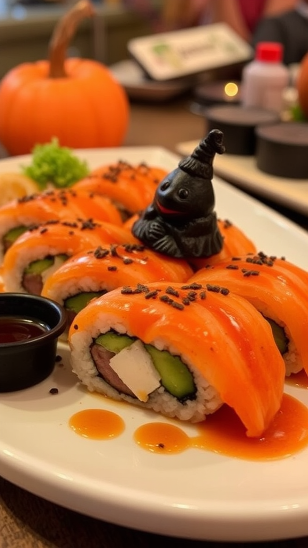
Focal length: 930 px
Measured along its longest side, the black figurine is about 5.0 centimeters.
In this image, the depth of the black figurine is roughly 34.5 centimeters.
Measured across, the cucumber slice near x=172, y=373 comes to 1.0 centimeters.
